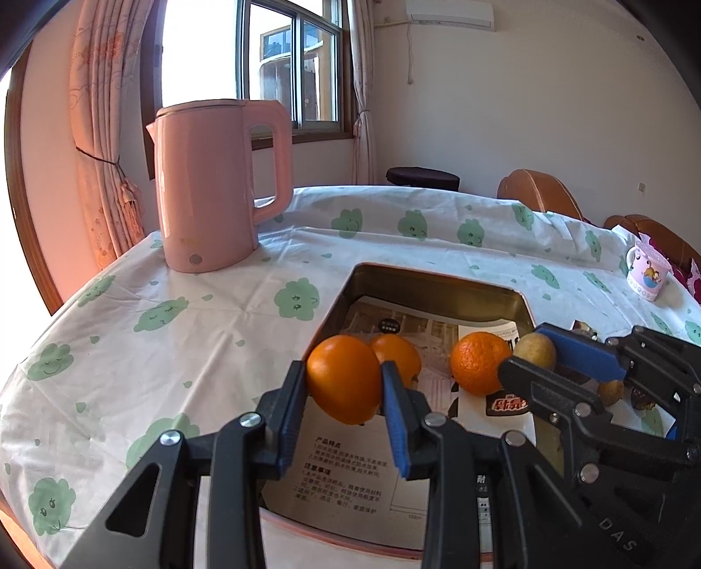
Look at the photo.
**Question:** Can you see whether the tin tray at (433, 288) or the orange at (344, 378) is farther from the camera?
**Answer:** the tin tray

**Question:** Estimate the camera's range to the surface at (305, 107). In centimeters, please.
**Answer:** 163.9 centimeters

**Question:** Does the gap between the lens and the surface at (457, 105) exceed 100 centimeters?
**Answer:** yes

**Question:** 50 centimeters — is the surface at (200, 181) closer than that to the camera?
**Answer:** yes

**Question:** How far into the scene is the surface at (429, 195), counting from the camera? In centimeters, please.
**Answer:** 40.7 centimeters

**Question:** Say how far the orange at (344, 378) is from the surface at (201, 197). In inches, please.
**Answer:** 11.1 inches

